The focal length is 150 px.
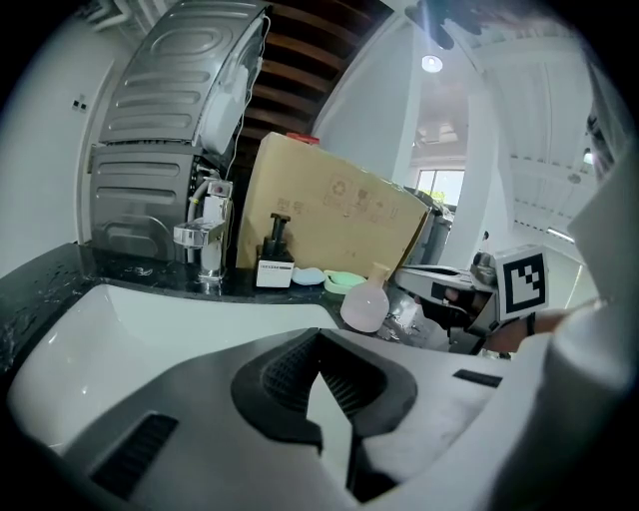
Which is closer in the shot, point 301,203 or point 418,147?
point 301,203

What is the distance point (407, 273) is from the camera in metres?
0.182

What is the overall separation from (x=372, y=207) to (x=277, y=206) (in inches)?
9.03

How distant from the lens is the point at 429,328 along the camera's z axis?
276 mm

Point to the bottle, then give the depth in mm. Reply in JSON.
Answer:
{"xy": [364, 304], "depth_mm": 228}

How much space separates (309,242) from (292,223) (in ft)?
0.200

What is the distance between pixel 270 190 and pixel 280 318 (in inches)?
9.37

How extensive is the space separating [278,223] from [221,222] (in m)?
0.094

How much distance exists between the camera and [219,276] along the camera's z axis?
0.251 m

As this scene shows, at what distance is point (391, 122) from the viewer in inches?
23.82

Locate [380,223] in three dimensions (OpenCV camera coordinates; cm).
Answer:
(17.0, -8.6, 38.7)

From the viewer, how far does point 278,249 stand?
266 mm

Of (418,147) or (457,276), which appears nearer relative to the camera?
(457,276)

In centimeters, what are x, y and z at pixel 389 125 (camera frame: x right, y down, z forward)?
(38.7, -70.2, 62.0)

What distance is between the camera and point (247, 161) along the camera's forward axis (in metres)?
1.793

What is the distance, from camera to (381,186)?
336 mm

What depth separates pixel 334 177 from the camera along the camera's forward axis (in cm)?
29.5

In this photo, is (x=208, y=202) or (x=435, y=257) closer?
(x=208, y=202)
